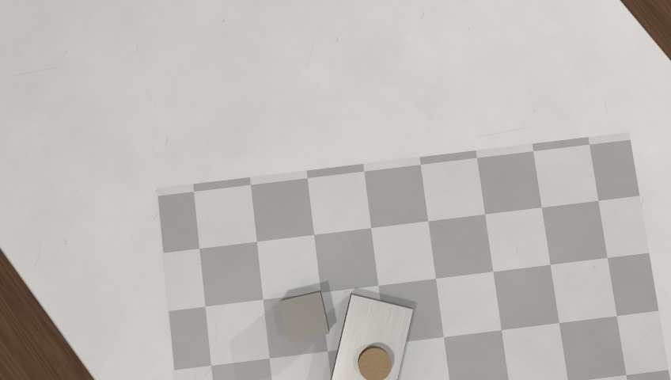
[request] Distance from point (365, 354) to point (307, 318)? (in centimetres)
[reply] 6
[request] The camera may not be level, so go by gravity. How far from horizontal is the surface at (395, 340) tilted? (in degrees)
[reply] 0
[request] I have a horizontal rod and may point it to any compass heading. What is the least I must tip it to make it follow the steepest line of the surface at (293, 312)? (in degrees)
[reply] 0
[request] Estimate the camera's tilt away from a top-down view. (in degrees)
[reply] 6
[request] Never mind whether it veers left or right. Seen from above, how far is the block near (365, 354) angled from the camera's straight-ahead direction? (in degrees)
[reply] 13
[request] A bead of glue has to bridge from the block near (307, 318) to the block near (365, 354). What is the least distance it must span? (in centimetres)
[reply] 1
